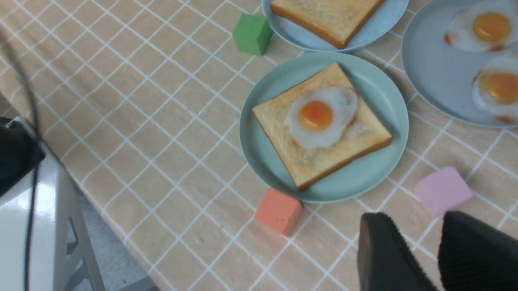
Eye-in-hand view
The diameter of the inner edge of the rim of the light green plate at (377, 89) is 7.0 in.
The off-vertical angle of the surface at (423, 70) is 84 deg.
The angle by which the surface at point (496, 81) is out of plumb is 86 deg.
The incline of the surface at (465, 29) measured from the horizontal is 4 deg.
